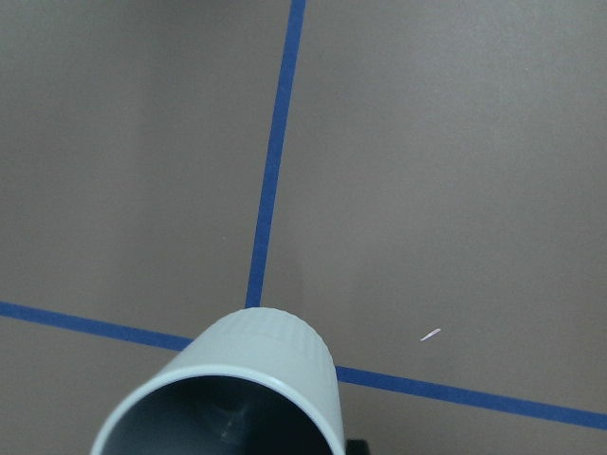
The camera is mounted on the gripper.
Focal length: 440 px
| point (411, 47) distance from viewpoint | 11.5 in |
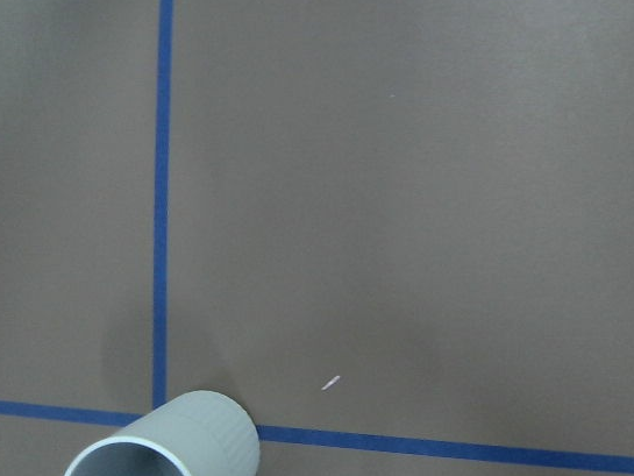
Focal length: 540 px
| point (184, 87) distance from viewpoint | 14.4 in |
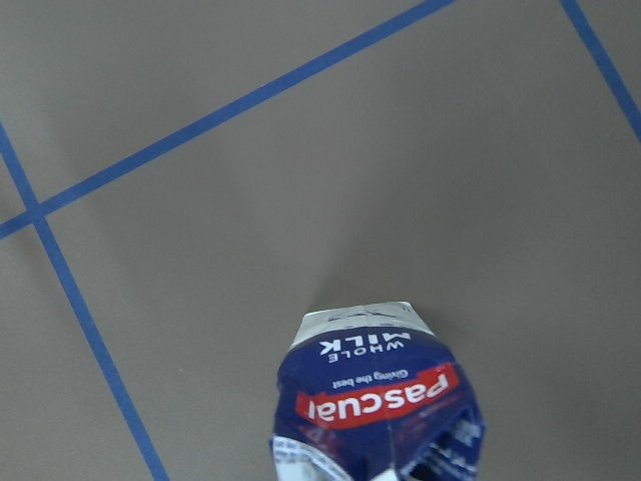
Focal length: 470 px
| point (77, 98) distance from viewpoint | 13.2 in |
